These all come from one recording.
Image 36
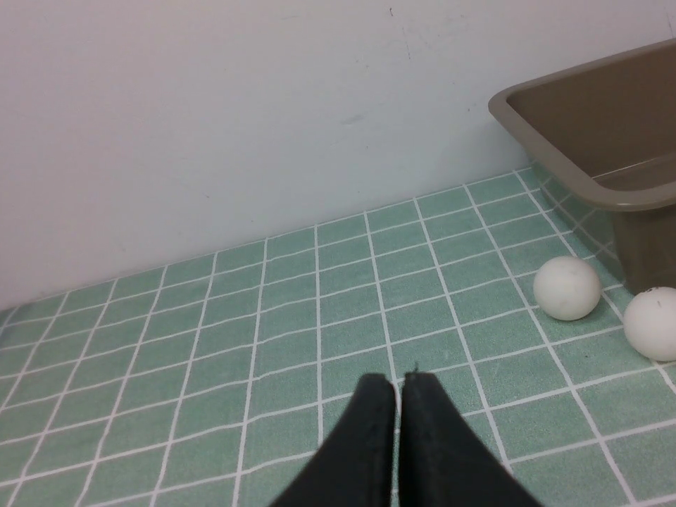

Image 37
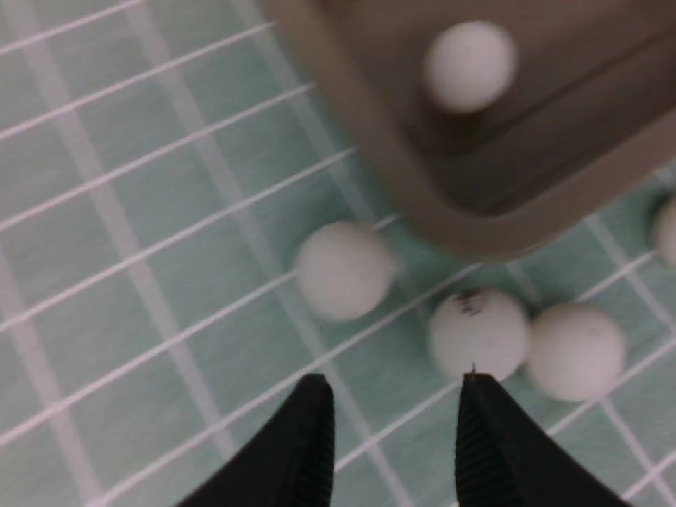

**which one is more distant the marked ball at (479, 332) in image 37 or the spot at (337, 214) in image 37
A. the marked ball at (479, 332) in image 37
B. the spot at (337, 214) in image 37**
B

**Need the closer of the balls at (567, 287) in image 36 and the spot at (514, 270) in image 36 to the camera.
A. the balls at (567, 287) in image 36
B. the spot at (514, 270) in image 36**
A

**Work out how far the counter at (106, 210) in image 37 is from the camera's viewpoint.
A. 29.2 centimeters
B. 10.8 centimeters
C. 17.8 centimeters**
A

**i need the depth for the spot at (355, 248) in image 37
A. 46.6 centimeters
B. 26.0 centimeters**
B

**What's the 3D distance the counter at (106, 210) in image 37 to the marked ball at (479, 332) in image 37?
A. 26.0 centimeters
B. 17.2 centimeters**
B

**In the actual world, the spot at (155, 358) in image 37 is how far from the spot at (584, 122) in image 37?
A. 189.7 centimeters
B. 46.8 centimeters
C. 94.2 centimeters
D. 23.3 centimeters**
D

